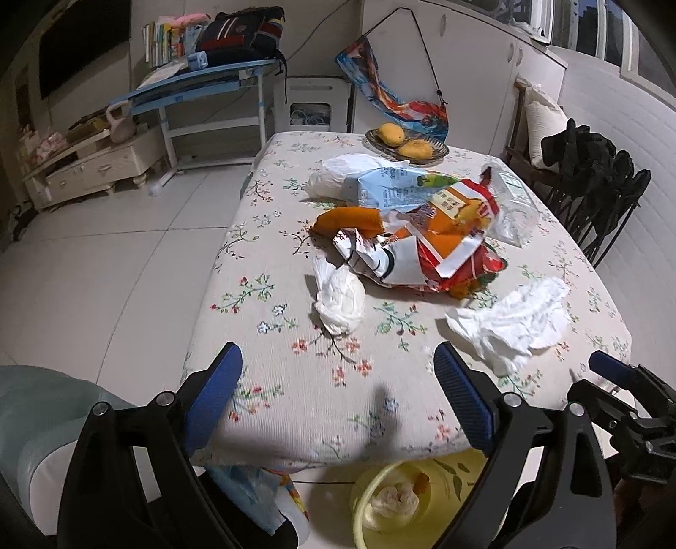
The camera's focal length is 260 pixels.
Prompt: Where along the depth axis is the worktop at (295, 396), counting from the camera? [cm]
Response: 14.4

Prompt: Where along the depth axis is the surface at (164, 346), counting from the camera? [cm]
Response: 59.7

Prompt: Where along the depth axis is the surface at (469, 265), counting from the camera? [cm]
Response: 18.0

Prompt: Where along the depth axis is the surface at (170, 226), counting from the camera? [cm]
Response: 93.2

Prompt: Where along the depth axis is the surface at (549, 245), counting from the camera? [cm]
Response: 27.2

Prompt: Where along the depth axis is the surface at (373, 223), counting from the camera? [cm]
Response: 19.1

